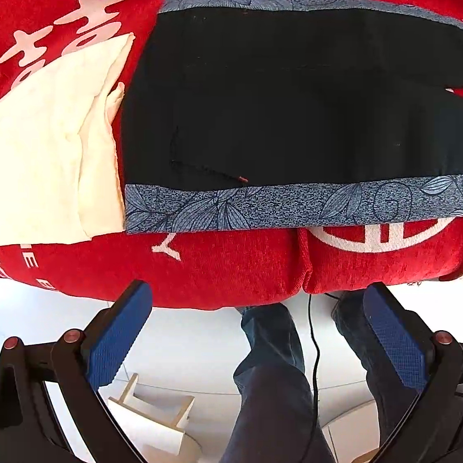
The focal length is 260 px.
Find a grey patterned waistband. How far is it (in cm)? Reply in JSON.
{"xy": [154, 209], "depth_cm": 25.5}
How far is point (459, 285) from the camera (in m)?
0.659
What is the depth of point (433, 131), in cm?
20.9
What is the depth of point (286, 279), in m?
0.282
